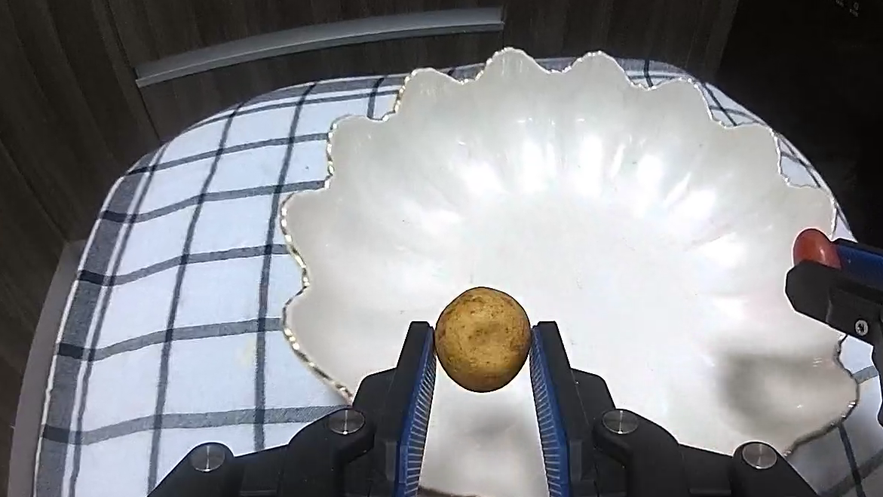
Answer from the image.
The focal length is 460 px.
[request] Measure the yellow-green fruit located at <480, 342> to the scalloped white bowl located at <639, 223>, straight line. A rough figure will do.
[reply] 0.20 m.
[request] What's the depth of the scalloped white bowl in this frame? A rough figure will do.
[reply] 0.28 m.
[request] the yellow-green fruit located at <480, 342> or the checked cloth nearer to camera
[reply] The yellow-green fruit.
[request] 0.01 m: is the yellow-green fruit located at <480, 342> wider than that?
[reply] Yes.
